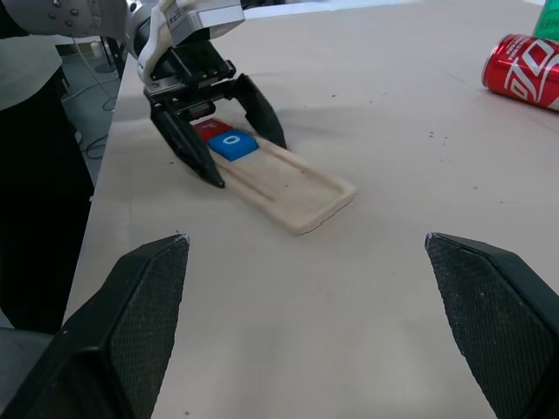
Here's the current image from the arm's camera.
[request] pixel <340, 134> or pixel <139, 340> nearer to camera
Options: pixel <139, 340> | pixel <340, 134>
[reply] pixel <139, 340>
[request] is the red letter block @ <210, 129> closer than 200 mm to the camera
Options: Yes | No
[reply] No
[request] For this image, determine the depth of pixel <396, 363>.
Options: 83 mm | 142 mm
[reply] 142 mm
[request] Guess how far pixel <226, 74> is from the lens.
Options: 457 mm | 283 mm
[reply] 283 mm
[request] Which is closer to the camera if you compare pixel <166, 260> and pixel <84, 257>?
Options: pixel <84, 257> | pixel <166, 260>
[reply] pixel <166, 260>
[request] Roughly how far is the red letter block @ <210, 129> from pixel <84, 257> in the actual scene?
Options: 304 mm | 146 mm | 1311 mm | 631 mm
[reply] 146 mm
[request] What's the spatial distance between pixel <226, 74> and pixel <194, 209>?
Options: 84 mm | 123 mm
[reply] 123 mm
